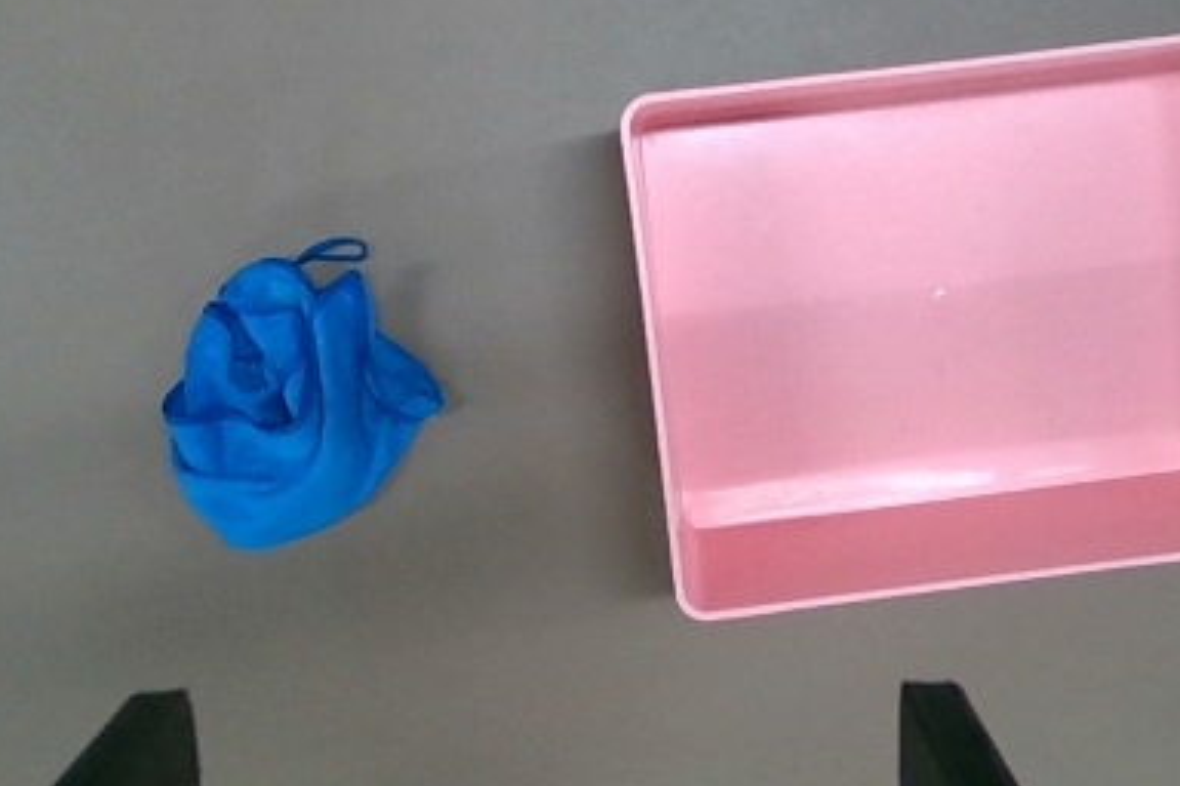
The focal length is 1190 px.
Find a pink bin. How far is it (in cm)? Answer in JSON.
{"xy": [1000, 317], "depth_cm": 62.9}
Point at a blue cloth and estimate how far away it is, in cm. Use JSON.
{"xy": [296, 409], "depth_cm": 59.5}
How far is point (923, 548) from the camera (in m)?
0.589
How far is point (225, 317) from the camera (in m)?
0.605
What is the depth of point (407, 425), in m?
0.626
